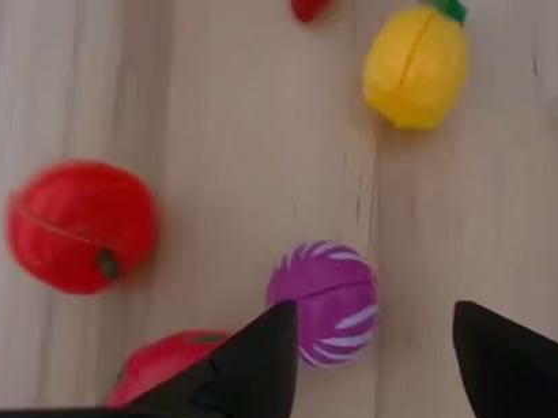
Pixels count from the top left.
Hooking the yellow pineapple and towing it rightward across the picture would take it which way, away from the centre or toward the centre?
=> away from the centre
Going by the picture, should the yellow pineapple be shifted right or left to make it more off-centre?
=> right
